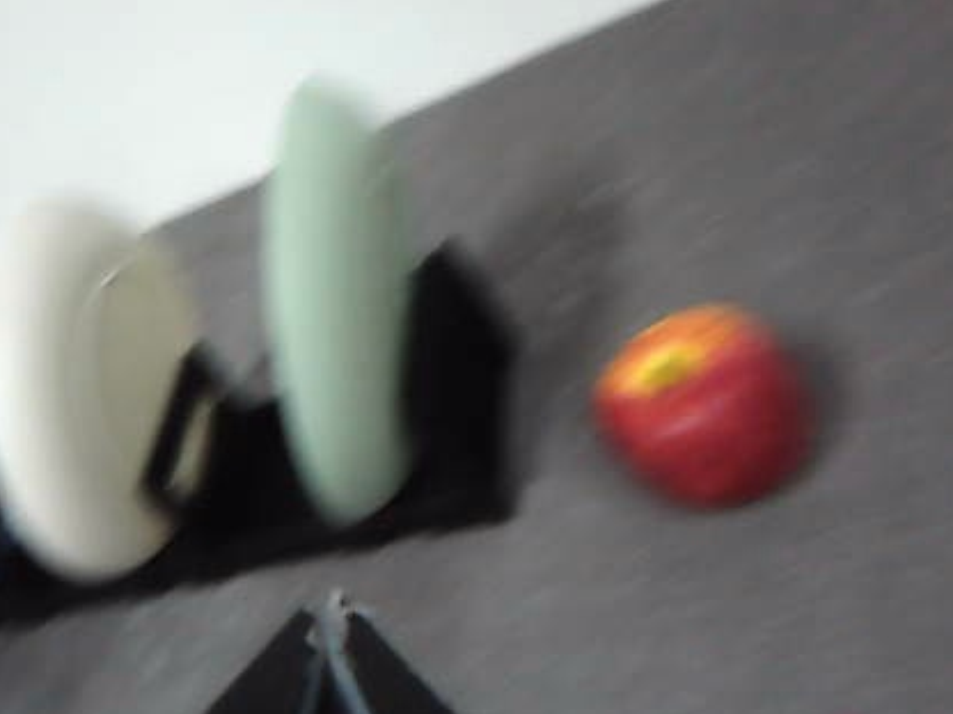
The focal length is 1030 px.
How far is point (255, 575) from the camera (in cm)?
54.4
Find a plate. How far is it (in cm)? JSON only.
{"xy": [74, 415], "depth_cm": 46.9}
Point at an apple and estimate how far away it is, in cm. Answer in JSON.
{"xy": [704, 406], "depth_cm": 37.4}
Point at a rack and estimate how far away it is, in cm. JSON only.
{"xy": [255, 467], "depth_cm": 57.7}
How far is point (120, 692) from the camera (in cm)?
54.3
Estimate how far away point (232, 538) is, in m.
0.538
